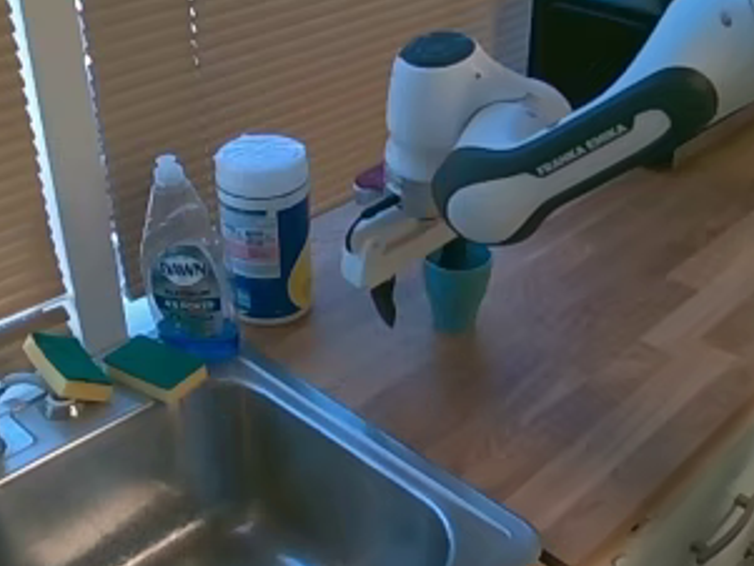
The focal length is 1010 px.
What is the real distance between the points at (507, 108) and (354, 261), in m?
0.226
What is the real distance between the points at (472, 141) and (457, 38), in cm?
10.8
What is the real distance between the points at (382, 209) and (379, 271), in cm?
7.3
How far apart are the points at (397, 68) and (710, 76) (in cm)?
28.6
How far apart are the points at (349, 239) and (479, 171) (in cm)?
19.6
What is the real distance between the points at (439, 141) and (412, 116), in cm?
3.6
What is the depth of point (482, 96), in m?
0.919
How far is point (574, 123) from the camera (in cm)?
80.1
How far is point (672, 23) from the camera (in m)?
0.775
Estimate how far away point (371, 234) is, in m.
1.004
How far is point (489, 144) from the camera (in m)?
0.870
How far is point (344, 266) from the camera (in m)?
1.045
